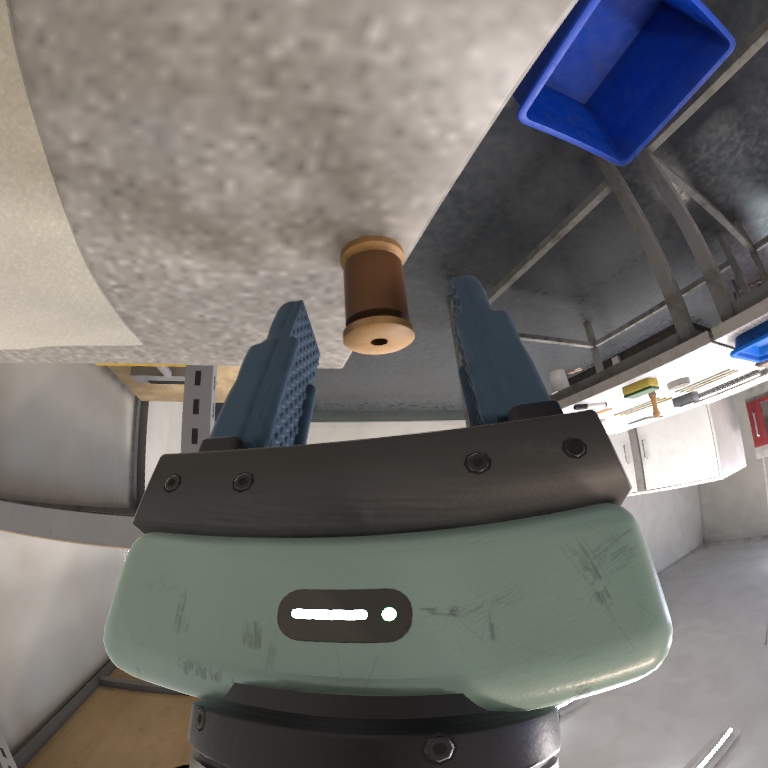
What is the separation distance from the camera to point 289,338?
124 millimetres

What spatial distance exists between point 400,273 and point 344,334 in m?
0.035

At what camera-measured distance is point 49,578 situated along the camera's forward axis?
0.513 m

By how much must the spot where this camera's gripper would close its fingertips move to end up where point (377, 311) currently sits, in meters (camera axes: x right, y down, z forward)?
(-0.001, 0.001, -0.015)

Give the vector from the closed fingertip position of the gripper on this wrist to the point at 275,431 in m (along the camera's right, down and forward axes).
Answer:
(-0.030, 0.041, -0.047)

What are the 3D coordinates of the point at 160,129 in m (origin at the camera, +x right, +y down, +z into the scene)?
(-0.067, -0.077, 0.081)

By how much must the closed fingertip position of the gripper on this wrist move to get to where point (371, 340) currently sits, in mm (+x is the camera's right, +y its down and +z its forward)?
(-4, 11, -8)

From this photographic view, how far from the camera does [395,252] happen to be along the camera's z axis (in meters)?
0.151

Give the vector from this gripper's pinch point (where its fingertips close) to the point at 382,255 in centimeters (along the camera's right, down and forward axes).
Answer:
(0.0, -2.4, -0.7)

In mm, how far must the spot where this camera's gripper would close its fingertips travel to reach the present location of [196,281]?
92

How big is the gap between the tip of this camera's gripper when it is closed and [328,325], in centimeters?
7.6

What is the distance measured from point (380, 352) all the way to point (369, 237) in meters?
0.048

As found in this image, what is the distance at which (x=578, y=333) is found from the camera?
242.7 centimetres

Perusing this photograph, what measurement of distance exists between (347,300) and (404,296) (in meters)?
0.022

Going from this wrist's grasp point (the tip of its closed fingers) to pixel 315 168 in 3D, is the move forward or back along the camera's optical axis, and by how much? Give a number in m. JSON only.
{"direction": "back", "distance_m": 0.042}

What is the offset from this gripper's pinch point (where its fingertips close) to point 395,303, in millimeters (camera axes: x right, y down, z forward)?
(5, -3, -13)

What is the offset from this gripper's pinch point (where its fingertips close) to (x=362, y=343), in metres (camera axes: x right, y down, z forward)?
(-0.007, 0.012, -0.006)

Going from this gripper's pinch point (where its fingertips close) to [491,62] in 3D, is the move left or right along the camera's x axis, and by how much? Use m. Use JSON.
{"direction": "right", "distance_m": 0.030}

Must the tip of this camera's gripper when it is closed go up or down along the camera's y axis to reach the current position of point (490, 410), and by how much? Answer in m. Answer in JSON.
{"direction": "down", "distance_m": 0.033}

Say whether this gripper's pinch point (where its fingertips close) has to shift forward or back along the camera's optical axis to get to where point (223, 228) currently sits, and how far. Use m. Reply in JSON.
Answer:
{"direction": "back", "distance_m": 0.021}
